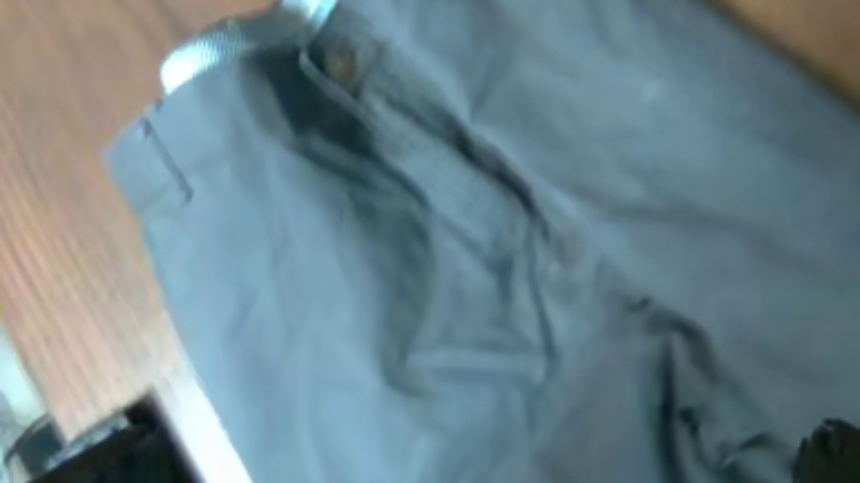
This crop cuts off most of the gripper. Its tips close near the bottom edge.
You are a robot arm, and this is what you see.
What's the remaining forward stroke to the waistband seen at (244,27)? Use a full sentence. Along the gripper's pointing direction, the waistband seen at (244,27) lies ahead of the fingertips by 294 mm.
How far left or right of the fingertips is the waistband seen at (244,27)? Use a full sentence. The off-center distance of the waistband seen at (244,27) from the gripper centerline is 119 mm to the left.
